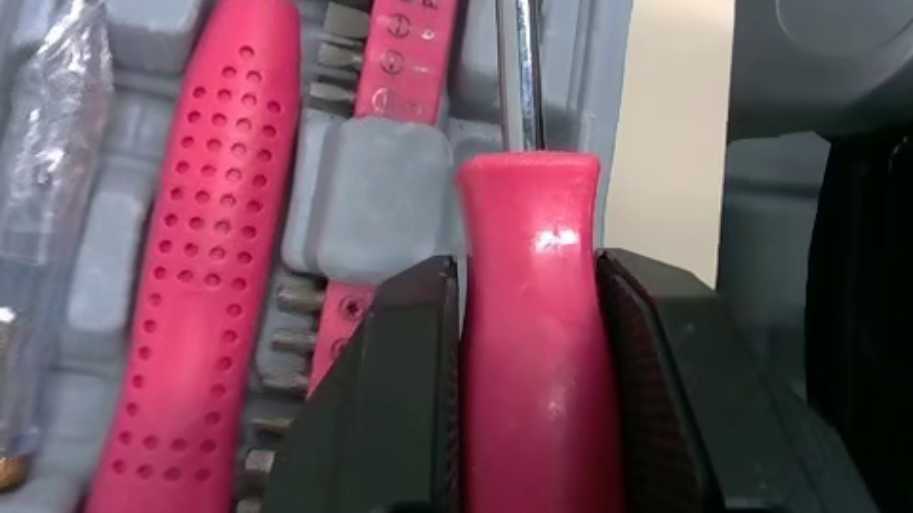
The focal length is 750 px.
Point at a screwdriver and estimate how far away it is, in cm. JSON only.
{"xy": [159, 508], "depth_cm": 12.7}
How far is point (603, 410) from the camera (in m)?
0.08
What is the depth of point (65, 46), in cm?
13.2
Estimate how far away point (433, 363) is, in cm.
7.0
